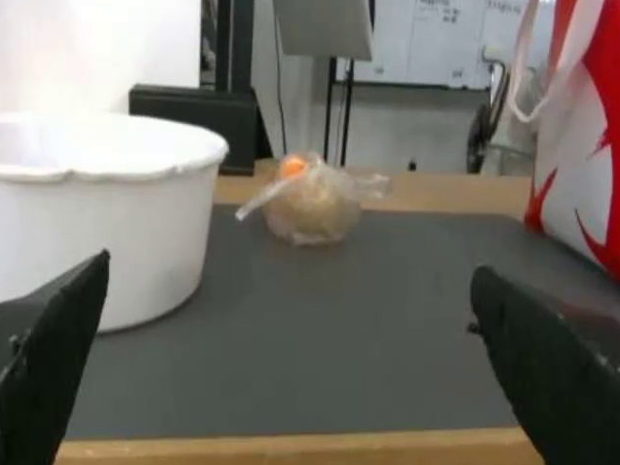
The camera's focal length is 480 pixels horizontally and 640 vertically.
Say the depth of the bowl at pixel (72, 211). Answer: 27.1cm
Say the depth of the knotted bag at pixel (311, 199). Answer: 48.3cm
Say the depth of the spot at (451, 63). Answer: 317.0cm
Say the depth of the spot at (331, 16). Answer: 196.6cm
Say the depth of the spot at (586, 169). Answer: 51.9cm
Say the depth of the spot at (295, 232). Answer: 50.0cm
